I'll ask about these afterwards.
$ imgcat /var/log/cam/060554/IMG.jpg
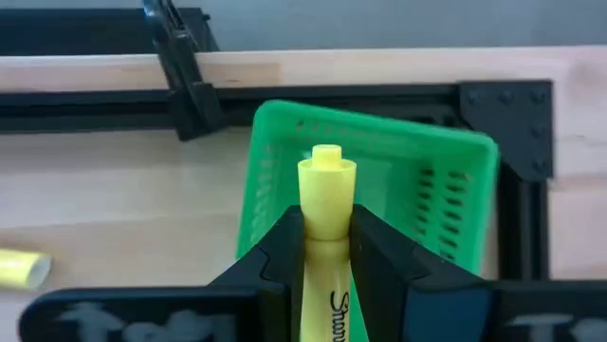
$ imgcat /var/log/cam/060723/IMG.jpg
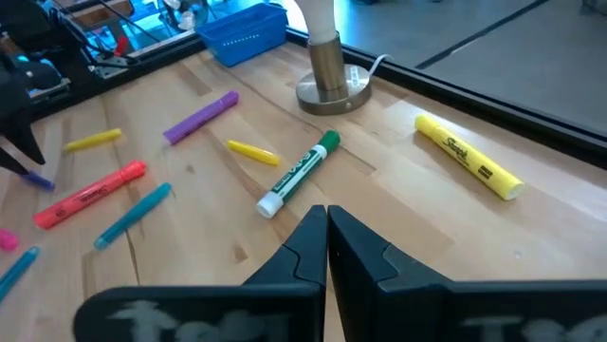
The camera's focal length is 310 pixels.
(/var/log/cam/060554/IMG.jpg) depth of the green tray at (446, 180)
158 mm
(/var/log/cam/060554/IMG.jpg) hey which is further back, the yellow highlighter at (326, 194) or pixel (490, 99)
pixel (490, 99)
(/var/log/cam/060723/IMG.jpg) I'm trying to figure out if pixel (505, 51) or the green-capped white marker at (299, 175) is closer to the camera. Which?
the green-capped white marker at (299, 175)
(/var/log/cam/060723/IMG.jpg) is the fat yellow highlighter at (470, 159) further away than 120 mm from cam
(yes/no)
yes
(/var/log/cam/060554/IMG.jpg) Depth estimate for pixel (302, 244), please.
78 mm
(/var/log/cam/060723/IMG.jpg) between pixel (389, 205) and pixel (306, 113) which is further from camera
pixel (306, 113)
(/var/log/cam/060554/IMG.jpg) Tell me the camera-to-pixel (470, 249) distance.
142 mm
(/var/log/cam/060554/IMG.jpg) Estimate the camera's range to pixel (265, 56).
183 mm
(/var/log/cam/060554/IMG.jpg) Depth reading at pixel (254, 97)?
164 mm
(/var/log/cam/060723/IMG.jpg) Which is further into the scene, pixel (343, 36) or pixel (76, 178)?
pixel (343, 36)
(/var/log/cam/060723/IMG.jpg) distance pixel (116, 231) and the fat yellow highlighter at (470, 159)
339 mm
